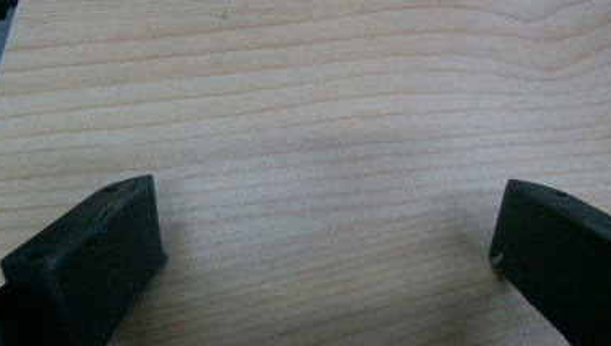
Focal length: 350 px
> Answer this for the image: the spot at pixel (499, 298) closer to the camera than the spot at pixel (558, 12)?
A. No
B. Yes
B. Yes
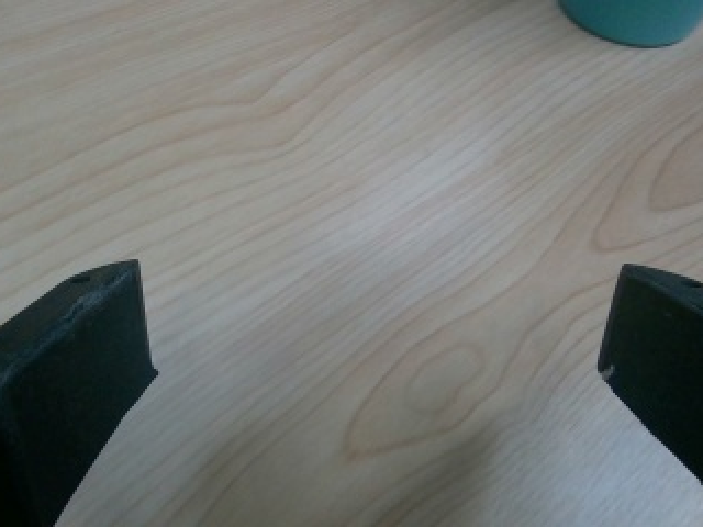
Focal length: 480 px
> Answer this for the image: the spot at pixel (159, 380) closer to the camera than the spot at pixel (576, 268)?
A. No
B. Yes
B. Yes
